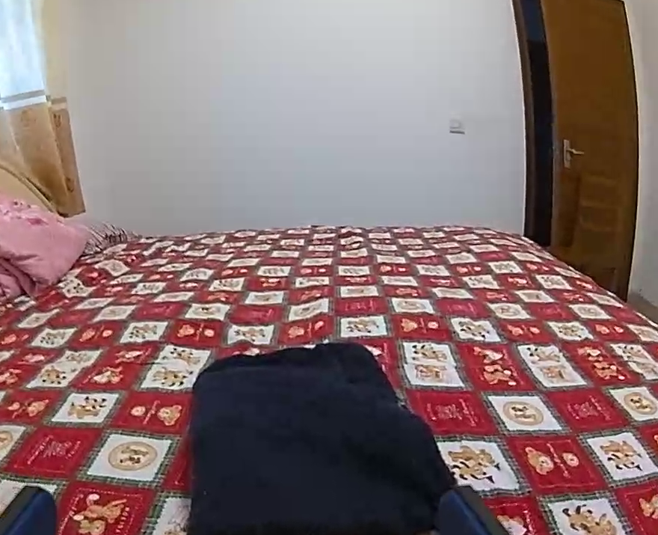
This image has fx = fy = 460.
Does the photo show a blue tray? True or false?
False
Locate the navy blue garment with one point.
(303, 447)
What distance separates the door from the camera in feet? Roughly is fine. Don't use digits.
Seven feet
